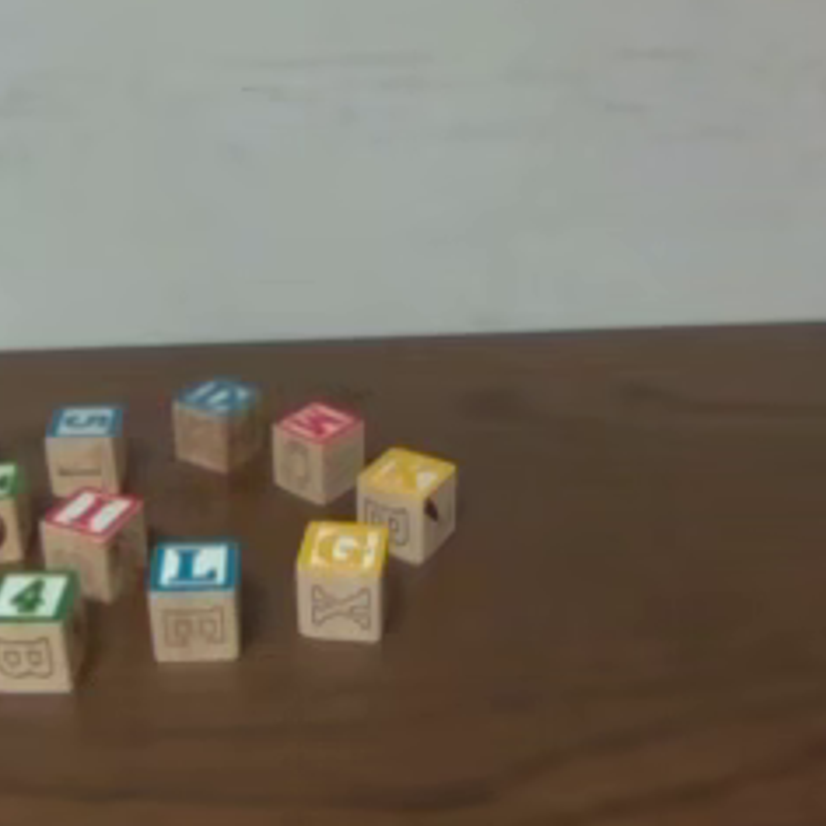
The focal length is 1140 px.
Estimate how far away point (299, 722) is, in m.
0.374
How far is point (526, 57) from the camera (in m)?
0.586
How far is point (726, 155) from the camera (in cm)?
60.4
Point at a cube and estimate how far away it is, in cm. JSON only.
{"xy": [33, 607], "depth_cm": 38.7}
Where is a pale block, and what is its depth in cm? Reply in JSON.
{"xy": [344, 547], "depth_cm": 40.9}
